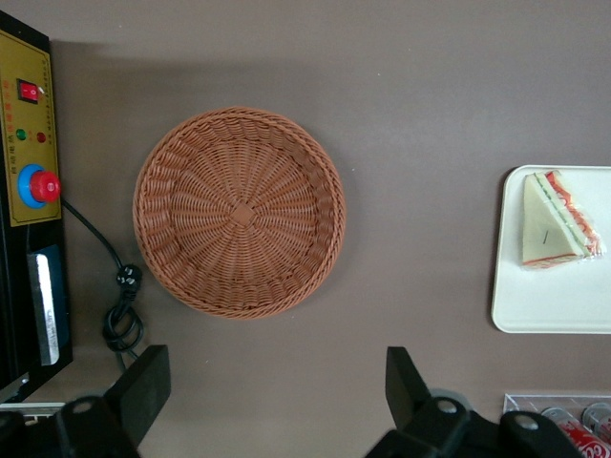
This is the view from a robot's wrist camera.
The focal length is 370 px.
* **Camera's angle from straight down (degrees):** 8 deg
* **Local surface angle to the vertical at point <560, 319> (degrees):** 89 deg
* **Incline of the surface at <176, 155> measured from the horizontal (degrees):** 57 deg
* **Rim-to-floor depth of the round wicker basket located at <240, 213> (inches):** 1.7 inches
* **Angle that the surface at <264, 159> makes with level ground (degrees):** 2 deg
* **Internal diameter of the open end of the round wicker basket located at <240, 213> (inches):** 10.8 inches
